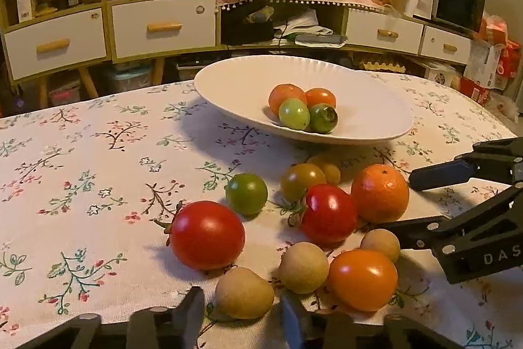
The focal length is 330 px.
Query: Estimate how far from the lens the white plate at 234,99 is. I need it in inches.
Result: 11.6 in.
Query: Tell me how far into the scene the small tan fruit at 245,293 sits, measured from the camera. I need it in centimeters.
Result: 14.7 cm.
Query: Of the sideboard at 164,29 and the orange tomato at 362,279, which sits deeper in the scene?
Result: The sideboard.
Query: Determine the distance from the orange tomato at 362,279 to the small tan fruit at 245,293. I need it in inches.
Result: 2.3 in.
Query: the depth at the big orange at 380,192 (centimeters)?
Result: 19.1 cm.
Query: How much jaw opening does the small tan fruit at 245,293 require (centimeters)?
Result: 2.9 cm.
